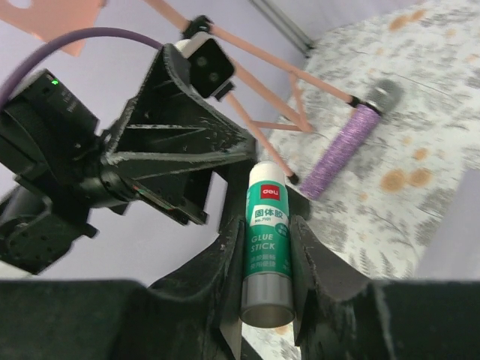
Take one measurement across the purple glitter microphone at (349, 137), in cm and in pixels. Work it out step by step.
Real size ≈ 4.1 cm
Edges: (341, 131), (359, 146)
Size in pixels = √((359 - 341)² + (146 - 131)²) = 23 px
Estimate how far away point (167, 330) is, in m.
0.048
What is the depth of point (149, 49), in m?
0.698
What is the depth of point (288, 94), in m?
0.909
